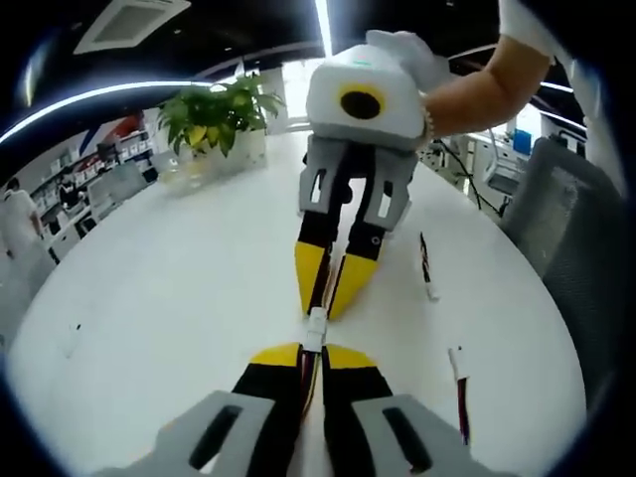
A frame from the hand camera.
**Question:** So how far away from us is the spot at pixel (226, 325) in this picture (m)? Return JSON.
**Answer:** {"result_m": 0.152}

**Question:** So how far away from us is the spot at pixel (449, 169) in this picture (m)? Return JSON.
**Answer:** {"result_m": 2.627}

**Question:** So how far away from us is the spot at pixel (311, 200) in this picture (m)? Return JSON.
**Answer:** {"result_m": 0.145}

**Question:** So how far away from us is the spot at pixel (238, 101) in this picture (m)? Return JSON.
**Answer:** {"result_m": 0.436}

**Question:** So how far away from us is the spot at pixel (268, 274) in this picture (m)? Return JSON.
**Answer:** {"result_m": 0.199}

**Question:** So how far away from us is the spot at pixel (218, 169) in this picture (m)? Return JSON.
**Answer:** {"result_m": 0.523}

